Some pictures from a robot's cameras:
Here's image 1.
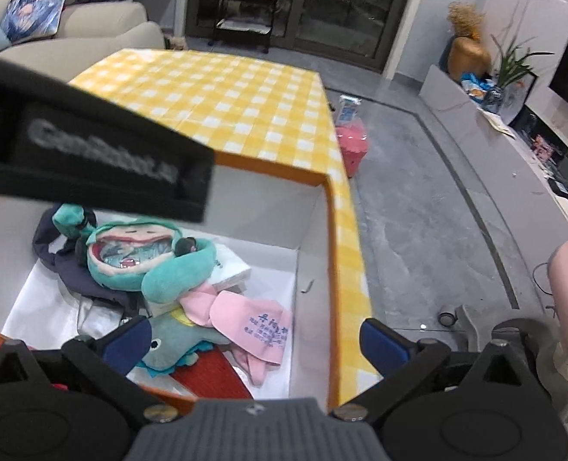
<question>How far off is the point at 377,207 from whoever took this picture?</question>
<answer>approximately 1.106 meters</answer>
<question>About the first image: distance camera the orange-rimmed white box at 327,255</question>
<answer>approximately 0.237 meters</answer>
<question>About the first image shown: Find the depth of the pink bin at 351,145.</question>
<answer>approximately 1.078 meters</answer>
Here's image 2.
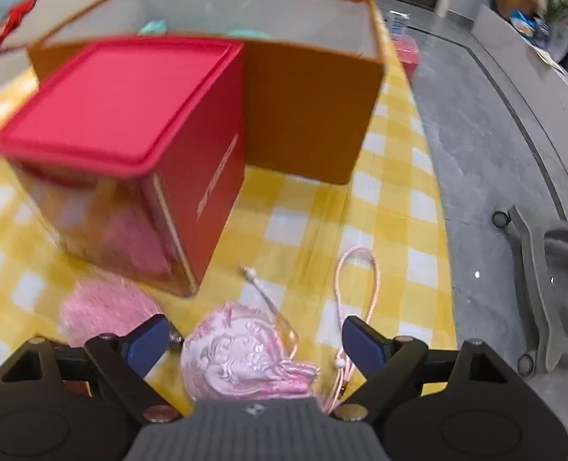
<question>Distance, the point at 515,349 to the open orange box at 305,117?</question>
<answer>approximately 0.754 meters</answer>
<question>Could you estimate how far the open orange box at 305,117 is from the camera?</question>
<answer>approximately 0.209 meters</answer>
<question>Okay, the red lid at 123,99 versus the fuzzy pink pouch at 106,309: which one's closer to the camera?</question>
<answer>the red lid</answer>
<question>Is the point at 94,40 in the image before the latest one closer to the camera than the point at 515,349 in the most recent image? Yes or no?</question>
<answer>no</answer>
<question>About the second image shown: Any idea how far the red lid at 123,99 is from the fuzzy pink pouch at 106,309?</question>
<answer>approximately 0.130 meters</answer>
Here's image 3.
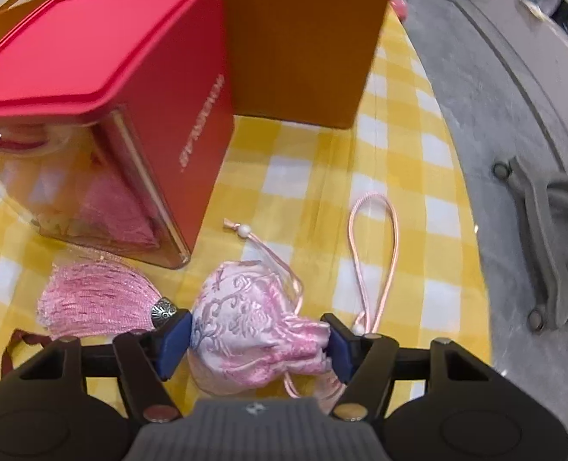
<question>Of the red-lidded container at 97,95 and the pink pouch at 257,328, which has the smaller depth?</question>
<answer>the red-lidded container</answer>
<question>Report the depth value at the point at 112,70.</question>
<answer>approximately 0.076 meters</answer>
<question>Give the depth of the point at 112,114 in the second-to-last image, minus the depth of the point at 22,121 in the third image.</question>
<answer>0.051 meters</answer>
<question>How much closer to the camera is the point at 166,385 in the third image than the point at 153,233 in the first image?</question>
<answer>0.149 meters</answer>
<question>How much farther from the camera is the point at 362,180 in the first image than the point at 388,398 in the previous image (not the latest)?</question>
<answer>1.130 meters</answer>
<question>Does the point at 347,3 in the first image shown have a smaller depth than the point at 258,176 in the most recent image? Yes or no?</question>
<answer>no</answer>
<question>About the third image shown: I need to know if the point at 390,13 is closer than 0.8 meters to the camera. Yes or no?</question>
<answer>yes</answer>
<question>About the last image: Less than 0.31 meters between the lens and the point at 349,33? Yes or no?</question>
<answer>yes</answer>
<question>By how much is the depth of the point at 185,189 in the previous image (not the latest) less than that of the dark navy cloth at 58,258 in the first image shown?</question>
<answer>0.112 meters</answer>
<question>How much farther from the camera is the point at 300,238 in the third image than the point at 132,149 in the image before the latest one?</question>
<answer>0.069 meters</answer>
